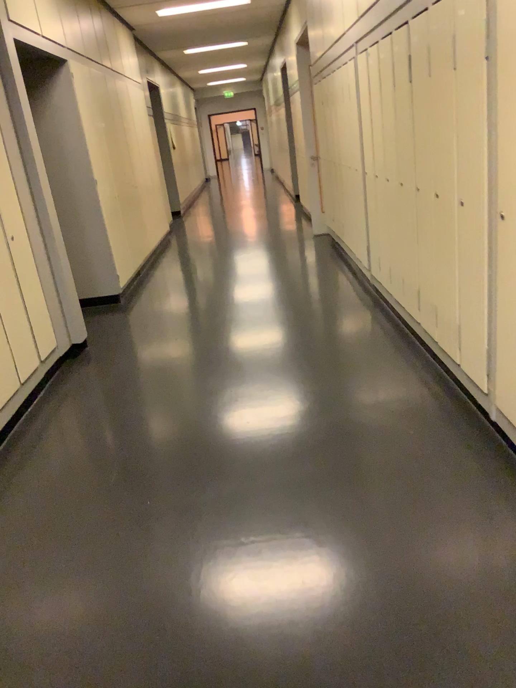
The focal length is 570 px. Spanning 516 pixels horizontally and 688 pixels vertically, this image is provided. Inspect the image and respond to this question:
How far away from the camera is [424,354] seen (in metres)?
3.41

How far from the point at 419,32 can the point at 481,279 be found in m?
1.28

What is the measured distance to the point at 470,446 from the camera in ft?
8.03

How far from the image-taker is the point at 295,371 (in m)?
3.42

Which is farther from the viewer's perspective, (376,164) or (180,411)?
(376,164)

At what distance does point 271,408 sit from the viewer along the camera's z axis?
3.00 metres

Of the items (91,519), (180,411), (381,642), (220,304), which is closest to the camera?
(381,642)

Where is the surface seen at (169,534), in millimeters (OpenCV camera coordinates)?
(-329, 745, 2141)

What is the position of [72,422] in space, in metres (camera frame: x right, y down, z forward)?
(-1.01, 0.47, 3.12)

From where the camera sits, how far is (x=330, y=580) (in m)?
1.82

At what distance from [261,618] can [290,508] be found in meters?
0.53

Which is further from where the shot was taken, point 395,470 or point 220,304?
point 220,304

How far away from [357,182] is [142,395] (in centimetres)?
249

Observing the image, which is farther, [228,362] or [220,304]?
[220,304]

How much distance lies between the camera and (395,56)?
3.10 meters

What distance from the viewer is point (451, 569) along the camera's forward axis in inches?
70.7

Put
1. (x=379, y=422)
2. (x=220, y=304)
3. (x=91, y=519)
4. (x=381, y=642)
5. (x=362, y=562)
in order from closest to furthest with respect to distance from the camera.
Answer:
(x=381, y=642), (x=362, y=562), (x=91, y=519), (x=379, y=422), (x=220, y=304)

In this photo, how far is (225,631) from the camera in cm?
169

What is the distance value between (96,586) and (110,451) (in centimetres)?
92

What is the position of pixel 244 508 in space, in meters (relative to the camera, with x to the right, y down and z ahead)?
(-0.05, 0.67, 2.24)

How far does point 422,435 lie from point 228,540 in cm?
103

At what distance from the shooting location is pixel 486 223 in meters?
2.15

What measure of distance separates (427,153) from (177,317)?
2589mm
